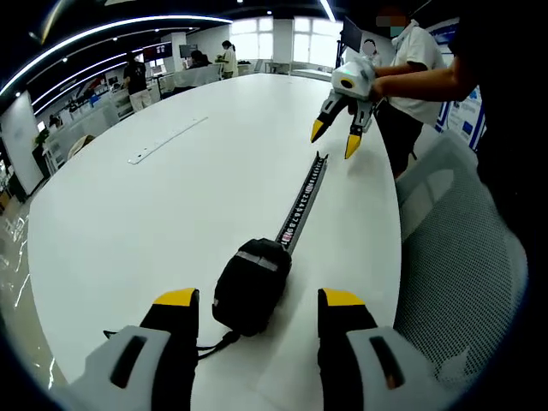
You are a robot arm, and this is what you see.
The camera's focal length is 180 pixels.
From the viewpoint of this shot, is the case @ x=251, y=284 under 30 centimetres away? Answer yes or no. Yes.
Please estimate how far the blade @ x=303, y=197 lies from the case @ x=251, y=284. 19.3 centimetres.
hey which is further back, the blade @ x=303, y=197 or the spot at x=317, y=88 The spot at x=317, y=88.
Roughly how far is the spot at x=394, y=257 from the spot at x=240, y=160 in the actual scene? 32.8 centimetres.
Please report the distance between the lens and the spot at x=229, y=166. 34.0 centimetres.
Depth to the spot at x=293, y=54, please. 384.4 centimetres.
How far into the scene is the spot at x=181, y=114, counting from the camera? 58.8 centimetres.
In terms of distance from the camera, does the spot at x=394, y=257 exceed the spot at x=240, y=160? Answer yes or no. No.
